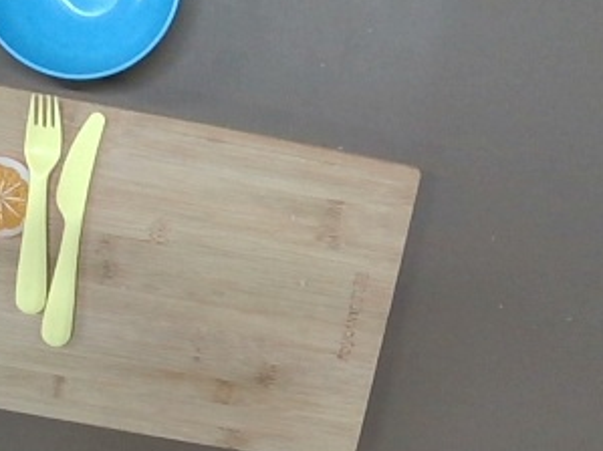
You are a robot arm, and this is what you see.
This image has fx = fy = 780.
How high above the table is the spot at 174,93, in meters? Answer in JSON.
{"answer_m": 0.000}
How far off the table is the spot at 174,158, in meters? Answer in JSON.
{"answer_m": 0.016}
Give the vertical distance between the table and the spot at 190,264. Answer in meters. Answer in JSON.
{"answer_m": 0.015}
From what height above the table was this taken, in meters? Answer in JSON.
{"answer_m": 0.578}
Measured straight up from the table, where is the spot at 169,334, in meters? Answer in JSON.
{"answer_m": 0.015}
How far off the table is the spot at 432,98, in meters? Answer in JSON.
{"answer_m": 0.000}
